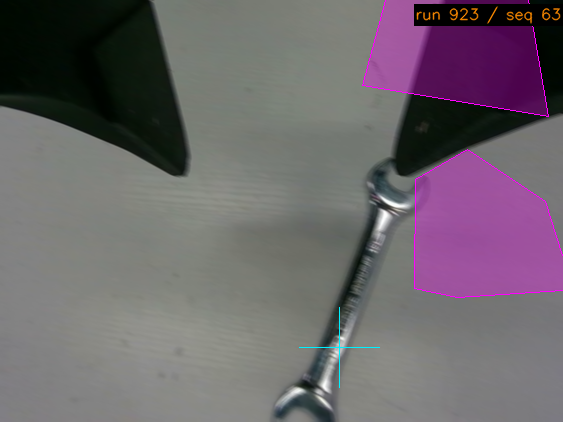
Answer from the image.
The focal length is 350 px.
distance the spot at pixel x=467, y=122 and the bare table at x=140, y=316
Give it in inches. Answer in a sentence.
They're about 7.9 inches apart.
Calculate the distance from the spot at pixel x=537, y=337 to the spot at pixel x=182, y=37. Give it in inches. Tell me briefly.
Around 12.5 inches, point to point.
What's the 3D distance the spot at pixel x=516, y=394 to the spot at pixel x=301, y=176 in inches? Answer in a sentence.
I'd say 6.9 inches.
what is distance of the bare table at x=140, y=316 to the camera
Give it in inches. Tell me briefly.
Estimated at 8.2 inches.
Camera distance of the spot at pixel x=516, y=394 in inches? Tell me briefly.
Roughly 7.3 inches.
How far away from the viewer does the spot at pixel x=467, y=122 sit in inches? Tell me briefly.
Somewhere near 3.7 inches.
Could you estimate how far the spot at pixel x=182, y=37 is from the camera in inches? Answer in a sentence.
That's 10.8 inches.
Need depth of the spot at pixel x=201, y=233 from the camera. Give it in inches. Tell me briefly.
About 8.8 inches.
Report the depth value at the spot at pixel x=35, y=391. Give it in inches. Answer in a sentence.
I'd say 7.8 inches.
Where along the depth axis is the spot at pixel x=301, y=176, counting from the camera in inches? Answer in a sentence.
It's about 9.1 inches away.
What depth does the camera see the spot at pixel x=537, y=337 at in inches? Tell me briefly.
Around 7.6 inches.
